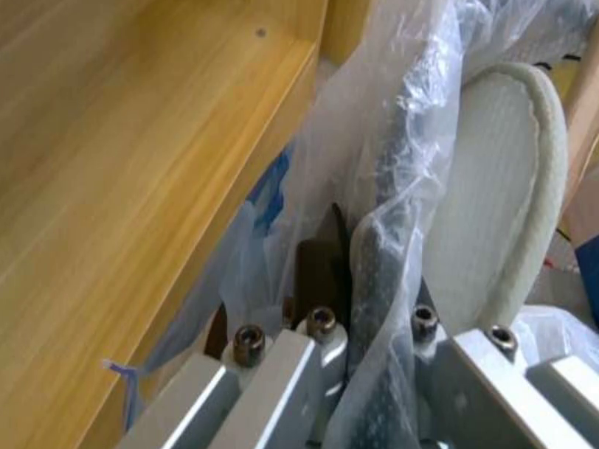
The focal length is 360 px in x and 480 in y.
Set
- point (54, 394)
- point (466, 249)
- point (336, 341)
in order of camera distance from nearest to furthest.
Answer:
point (336, 341) → point (466, 249) → point (54, 394)

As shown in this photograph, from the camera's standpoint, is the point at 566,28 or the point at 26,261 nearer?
the point at 566,28

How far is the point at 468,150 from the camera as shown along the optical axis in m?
0.14

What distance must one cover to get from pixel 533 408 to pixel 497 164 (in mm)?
89

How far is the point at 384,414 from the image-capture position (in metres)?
0.09

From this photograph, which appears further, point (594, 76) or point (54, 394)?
point (54, 394)

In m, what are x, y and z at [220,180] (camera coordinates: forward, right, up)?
(0.379, -0.082, 0.034)

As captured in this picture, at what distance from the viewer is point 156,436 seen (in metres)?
0.07

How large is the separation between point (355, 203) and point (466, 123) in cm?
6.1

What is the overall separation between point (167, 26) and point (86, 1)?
10.3 cm

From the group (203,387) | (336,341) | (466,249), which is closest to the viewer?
(203,387)

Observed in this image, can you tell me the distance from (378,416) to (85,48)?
1.526 ft

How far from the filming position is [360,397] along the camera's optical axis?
95 millimetres

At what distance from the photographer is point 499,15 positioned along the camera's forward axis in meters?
0.14

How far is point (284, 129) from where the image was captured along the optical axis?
48.0 cm

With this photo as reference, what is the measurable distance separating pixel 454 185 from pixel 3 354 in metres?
0.33

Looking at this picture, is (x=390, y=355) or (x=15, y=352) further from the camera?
(x=15, y=352)

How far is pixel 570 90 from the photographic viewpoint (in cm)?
15.0

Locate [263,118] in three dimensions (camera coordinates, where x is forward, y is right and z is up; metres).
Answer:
(0.433, -0.042, 0.095)

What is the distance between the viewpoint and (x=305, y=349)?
8.7cm

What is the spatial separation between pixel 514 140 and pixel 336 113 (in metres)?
0.07

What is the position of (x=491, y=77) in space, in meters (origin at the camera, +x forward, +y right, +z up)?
(0.145, 0.080, 0.046)

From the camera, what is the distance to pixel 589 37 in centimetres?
14.8
